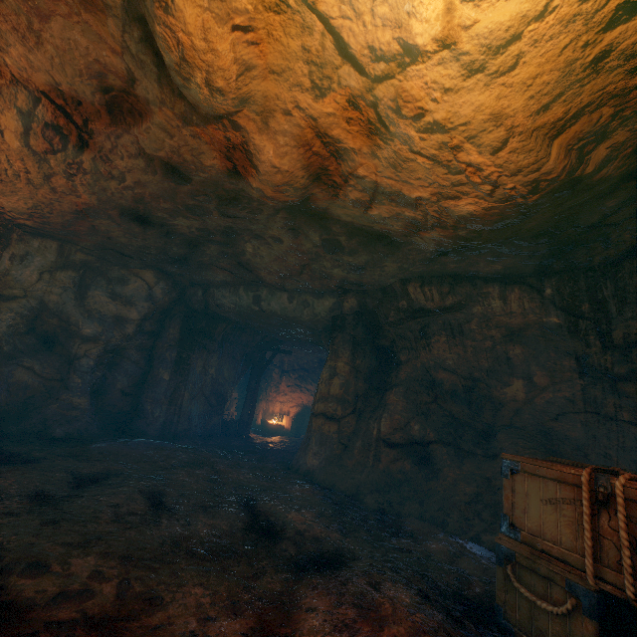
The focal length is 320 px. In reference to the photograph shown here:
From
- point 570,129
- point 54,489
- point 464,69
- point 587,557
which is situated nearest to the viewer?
point 464,69

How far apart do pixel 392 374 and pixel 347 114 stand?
6838 millimetres

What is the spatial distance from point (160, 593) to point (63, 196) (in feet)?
20.2

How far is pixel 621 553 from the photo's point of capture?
8.51 ft

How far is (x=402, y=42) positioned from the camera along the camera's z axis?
98.7 inches

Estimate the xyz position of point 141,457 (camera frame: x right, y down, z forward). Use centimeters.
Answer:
(-408, 321, 736)

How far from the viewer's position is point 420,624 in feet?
9.53

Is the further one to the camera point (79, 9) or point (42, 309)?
point (42, 309)

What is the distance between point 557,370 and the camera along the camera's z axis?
22.6 feet

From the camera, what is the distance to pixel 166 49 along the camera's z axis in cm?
282

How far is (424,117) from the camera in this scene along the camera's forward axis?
2.97m

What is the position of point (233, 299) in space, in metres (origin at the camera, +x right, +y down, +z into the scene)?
(-2.86, -0.65, 10.70)

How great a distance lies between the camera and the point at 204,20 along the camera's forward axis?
260 cm

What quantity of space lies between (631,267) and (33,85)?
30.7ft

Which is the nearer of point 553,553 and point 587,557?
point 587,557

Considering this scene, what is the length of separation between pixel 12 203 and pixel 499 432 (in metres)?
11.0

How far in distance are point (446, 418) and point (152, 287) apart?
9.35 m

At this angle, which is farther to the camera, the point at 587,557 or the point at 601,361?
the point at 601,361

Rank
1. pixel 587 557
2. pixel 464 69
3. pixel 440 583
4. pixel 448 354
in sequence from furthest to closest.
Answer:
pixel 448 354 > pixel 440 583 > pixel 587 557 > pixel 464 69

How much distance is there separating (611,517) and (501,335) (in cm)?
513

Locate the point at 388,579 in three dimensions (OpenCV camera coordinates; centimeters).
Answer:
(82, 304, 370)

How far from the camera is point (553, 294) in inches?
243

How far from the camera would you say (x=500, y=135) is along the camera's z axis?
292 centimetres
